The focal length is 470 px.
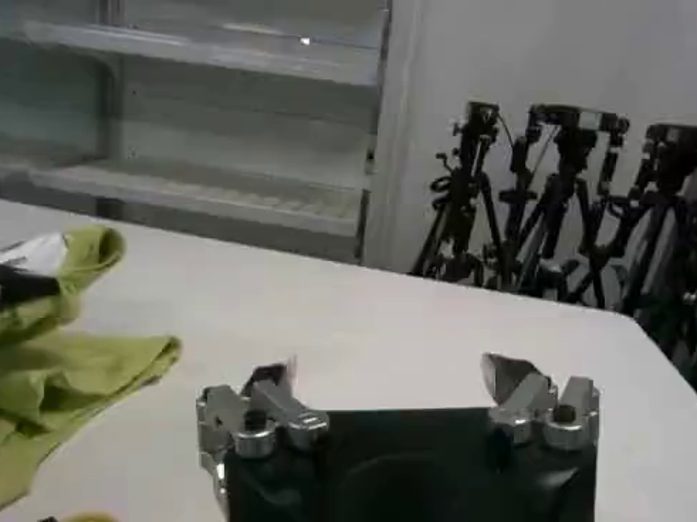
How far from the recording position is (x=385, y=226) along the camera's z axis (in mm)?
1679

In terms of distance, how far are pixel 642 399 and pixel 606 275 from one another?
3.721 ft

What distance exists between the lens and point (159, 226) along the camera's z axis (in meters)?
1.682

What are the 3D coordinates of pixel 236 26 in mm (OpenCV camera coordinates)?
(-343, -722, 1483)

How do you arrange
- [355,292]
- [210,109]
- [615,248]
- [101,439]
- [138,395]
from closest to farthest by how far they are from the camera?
[101,439] < [138,395] < [355,292] < [615,248] < [210,109]

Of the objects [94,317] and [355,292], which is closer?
[94,317]

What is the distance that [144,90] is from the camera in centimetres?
158.1

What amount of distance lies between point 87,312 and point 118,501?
27.0cm

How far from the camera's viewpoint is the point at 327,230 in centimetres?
119.5

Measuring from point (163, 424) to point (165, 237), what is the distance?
450mm

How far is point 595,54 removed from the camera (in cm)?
146.3

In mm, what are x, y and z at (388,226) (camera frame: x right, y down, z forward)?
(144, -123, 1680)

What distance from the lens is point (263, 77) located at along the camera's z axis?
150.1cm

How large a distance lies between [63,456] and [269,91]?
1360mm

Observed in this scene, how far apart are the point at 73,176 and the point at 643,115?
5.781ft

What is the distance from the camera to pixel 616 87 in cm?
148.5

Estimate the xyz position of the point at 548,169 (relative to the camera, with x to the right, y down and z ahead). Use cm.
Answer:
(65.2, -29.7, 148.9)

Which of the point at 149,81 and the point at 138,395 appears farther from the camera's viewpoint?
the point at 149,81

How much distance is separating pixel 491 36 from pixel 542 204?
1.974 ft

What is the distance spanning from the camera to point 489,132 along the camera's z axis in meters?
1.089

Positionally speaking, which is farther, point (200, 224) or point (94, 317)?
point (200, 224)

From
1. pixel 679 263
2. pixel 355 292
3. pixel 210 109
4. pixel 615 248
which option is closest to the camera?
pixel 355 292

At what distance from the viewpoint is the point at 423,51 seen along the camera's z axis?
60.24 inches
